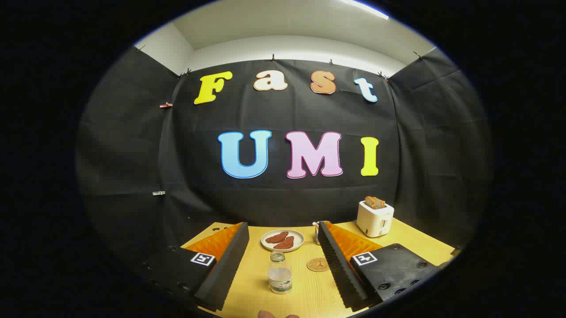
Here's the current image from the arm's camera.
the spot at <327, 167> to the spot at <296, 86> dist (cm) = 64
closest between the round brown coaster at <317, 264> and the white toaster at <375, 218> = round brown coaster
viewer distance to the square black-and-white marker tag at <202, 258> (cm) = 6
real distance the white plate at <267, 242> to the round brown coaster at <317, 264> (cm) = 25
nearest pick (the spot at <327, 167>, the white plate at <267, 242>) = white plate at <267, 242>
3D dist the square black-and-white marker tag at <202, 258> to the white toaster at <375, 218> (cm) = 65
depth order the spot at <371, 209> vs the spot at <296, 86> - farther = spot at <296, 86>
